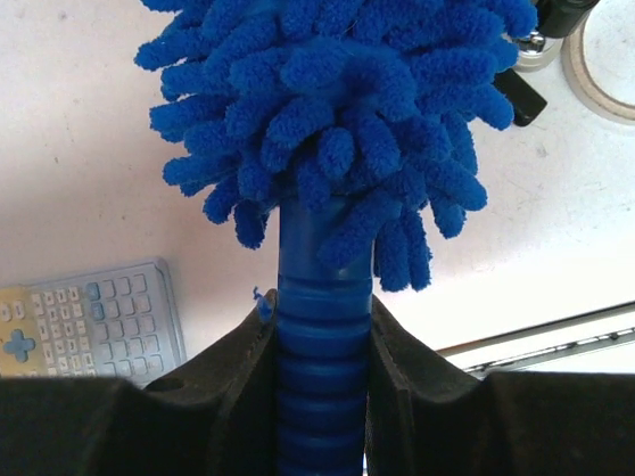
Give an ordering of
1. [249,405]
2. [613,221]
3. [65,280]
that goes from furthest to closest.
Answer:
1. [65,280]
2. [613,221]
3. [249,405]

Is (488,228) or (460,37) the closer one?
(460,37)

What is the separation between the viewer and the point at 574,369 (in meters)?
0.271

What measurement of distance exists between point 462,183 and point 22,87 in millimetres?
316

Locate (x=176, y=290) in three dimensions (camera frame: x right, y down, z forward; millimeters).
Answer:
(-92, 35, 295)

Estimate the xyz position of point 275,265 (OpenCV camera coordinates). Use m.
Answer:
(-0.026, 0.018, 0.287)

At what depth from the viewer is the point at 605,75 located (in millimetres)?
263

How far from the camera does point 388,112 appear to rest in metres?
0.100

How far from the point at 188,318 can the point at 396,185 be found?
0.737 ft

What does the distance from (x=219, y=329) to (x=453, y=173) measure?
0.223 m

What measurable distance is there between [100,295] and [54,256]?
0.051m

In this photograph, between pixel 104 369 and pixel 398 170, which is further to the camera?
pixel 104 369

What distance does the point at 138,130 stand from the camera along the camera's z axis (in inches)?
11.60

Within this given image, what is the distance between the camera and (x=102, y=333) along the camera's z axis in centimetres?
28.3

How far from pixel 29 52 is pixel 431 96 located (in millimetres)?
308

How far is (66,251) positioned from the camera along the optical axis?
0.992ft

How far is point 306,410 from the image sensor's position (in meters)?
0.111

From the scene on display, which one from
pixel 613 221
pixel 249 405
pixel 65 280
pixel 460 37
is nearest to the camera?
pixel 249 405

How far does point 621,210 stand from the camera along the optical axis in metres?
0.264

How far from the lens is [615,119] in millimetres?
259

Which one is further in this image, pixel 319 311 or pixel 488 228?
pixel 488 228

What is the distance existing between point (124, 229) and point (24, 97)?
0.112 m

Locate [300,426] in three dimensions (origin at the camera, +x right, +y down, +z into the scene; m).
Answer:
(-0.004, 0.047, 0.111)
